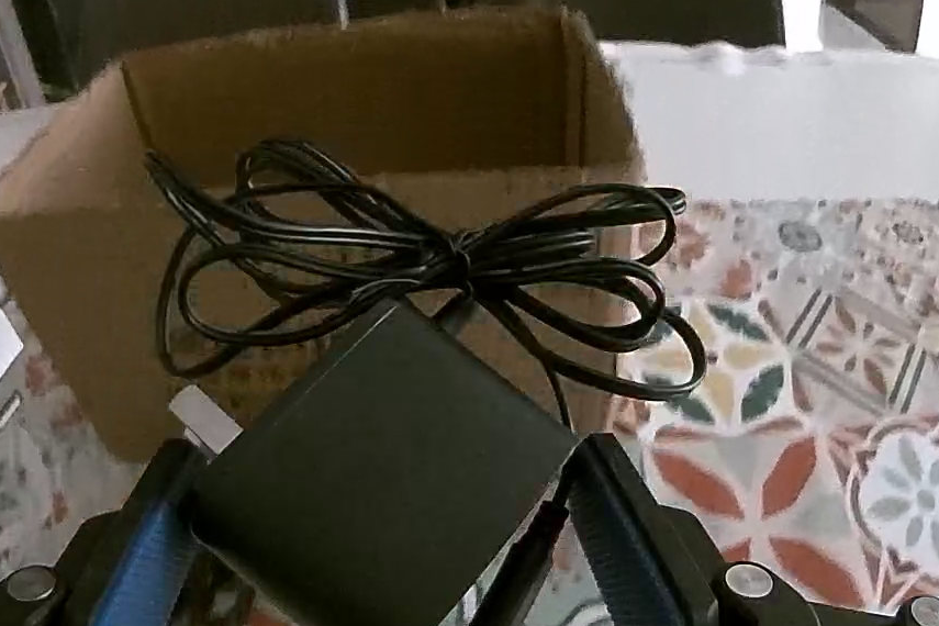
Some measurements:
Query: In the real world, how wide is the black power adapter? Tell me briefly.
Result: The real width of the black power adapter is roughly 38 millimeters.
